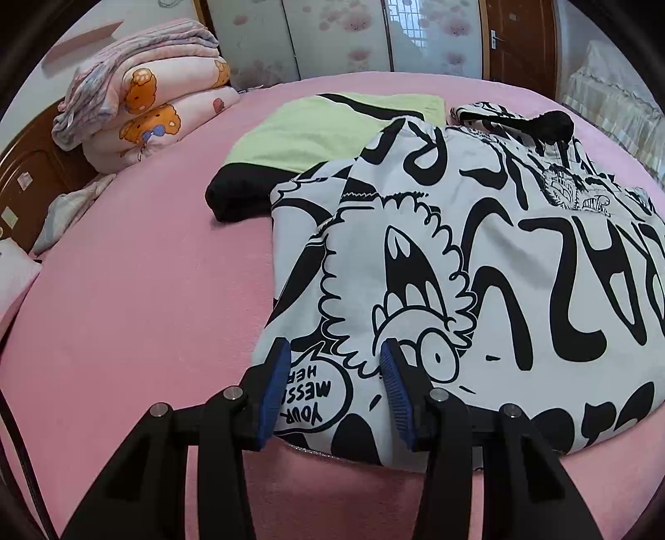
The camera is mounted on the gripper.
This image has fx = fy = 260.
- camera-to-point at (488, 277) distance: 13.1 cm
- the point at (334, 331) z-depth: 12.7 cm
- the point at (155, 297) rearward offset from the point at (349, 474): 11.6 cm
- the point at (525, 218) vs the point at (248, 378) closest: the point at (248, 378)
- direct distance the point at (349, 474)–the point at (525, 218): 19.8 cm
